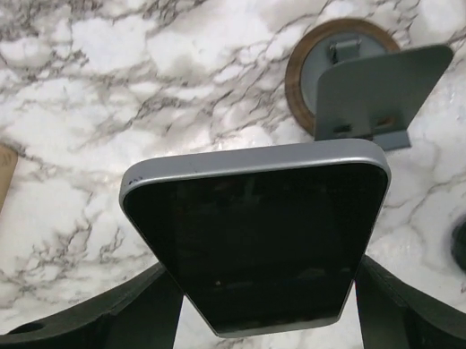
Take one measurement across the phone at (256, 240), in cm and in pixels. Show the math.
Physical span ≈ 6.9 cm
Edges: (153, 251), (372, 229)
Apparent span = √((372 - 153)² + (251 - 229)²) = 220 px
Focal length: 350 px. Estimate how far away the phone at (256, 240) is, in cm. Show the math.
Distance = focal length × physical span / apparent span = 350 × 6.9 / 220 = 11.0 cm
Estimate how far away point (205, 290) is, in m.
0.140
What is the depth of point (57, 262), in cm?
29.5
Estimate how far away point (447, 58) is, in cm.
16.9
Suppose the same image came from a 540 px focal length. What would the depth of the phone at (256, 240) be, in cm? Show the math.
Distance = focal length × physical span / apparent span = 540 × 6.9 / 220 = 16.9 cm
